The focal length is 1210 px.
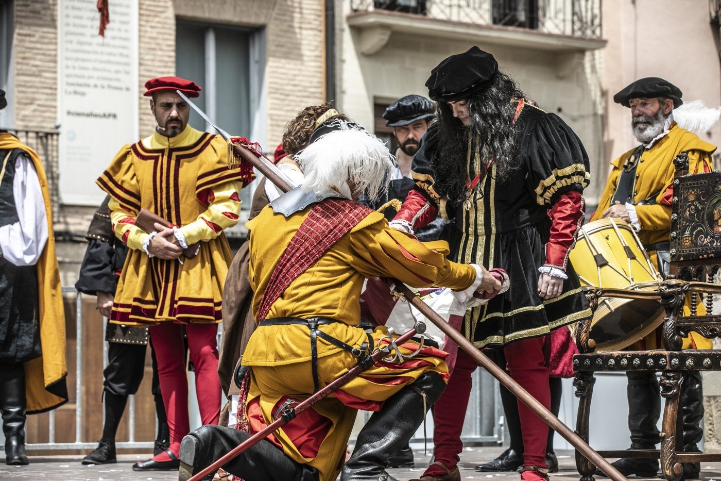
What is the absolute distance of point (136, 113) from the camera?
622 inches

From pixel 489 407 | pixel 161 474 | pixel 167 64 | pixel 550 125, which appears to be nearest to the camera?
pixel 550 125

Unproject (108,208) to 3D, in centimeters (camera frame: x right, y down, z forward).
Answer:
(-158, -20, 757)

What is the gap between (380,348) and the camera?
482 cm

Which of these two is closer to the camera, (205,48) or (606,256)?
(606,256)

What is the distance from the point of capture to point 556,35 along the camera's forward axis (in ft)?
62.4

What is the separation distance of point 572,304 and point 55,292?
11.9 ft

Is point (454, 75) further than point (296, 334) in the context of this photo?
Yes

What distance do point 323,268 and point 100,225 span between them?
11.0 feet

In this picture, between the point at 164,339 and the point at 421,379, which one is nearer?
the point at 421,379

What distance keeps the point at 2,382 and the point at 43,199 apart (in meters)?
1.17

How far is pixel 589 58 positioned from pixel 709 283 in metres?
14.7

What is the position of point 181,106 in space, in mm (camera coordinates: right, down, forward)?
(-1033, -768, 6957)

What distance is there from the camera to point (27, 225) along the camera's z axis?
24.4ft

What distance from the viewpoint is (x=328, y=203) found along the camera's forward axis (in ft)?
16.1

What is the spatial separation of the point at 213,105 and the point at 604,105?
7.11m

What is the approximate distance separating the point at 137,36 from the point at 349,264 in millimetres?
11675

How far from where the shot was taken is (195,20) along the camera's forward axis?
16.4 metres

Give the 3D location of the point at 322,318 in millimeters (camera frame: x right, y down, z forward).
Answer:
(-151, 310, 4809)

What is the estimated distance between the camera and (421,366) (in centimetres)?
496

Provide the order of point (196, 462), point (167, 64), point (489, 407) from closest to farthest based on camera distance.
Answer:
point (196, 462), point (489, 407), point (167, 64)

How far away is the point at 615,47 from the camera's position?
20109 mm

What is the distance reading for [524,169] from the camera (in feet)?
18.4
